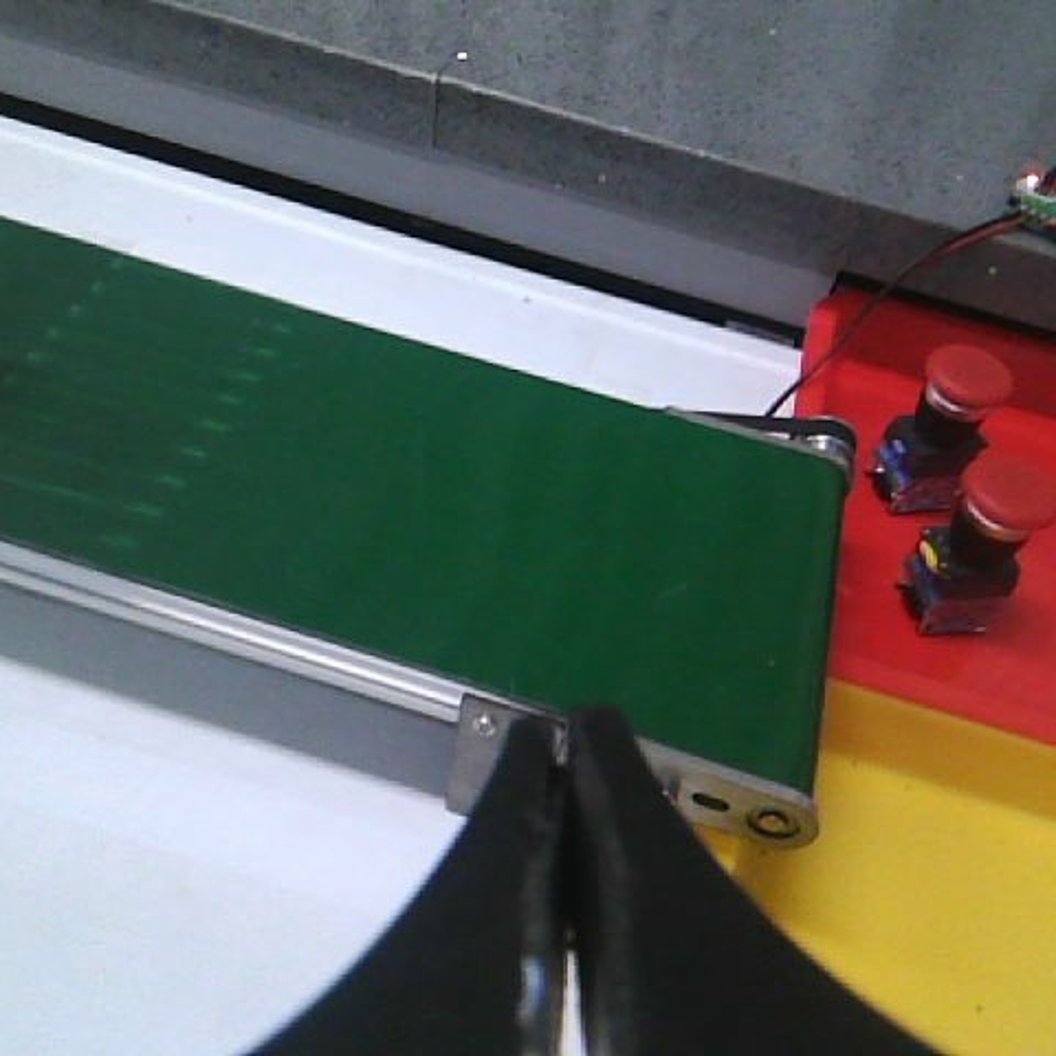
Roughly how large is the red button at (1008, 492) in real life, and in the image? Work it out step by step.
Actual size ≈ 3.7 cm
Edge pixels: (983, 454), (1033, 529)
Size in pixels = √((1033 - 983)² + (529 - 454)²) = 90 px
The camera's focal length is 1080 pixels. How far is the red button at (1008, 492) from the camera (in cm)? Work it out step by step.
Depth = focal length × actual size / size in pixels = 1080 × 3.7 / 90 = 44.4 cm
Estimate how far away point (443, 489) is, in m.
0.39
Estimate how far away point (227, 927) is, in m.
0.34
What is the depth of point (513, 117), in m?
0.54
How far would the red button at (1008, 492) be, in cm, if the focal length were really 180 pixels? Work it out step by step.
Depth = focal length × actual size / size in pixels = 180 × 3.7 / 90 = 7.4 cm
